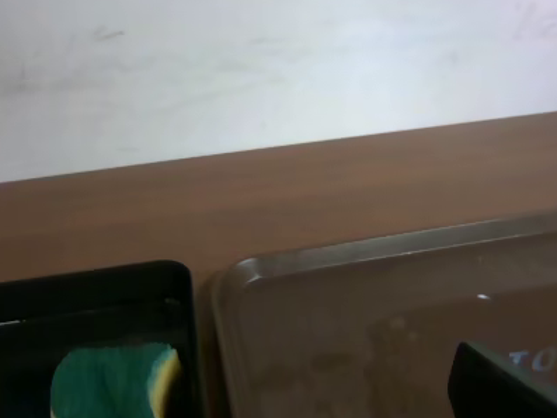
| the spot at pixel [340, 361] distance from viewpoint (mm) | 312 |
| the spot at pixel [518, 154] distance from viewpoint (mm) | 592 |
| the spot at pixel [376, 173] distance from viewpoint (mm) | 557 |
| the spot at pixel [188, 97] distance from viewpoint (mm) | 569 |
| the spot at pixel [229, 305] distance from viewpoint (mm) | 359 |
